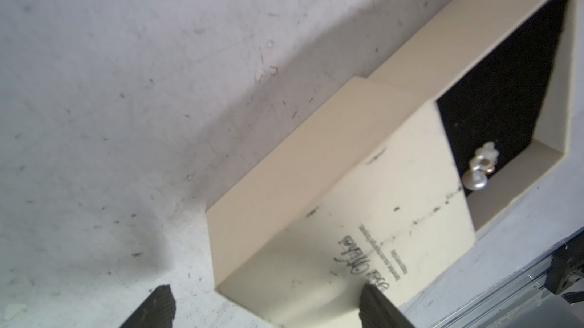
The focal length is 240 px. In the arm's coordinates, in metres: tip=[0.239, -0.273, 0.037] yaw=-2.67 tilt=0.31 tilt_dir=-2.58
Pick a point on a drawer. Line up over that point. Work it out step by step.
Drawer: at (459, 45)
Going straight down, the gripper lands at: (256, 294)
Offset right in the picture ≈ 0.065 m
Offset up in the picture ≈ 0.083 m
Picture right, in the arm's axes = (cos(yaw), sin(yaw)) = (cos(-2.67), sin(-2.67)) = (-0.891, -0.454)
Picture up, in the arm's axes = (-sin(yaw), cos(yaw)) = (0.454, -0.891)
Move = offset right · picture right + offset up · picture up = 0.065 · (-0.891, -0.454) + 0.083 · (0.454, -0.891) = (-0.020, -0.103) m
Goal = tip + move = (0.239, -0.273) + (-0.020, -0.103) = (0.219, -0.376) m
Distance to move = √((-0.020)² + (-0.103)²) = 0.105 m
Lined up already (within 0.02 m)? 0.105 ≥ 0.02, so no
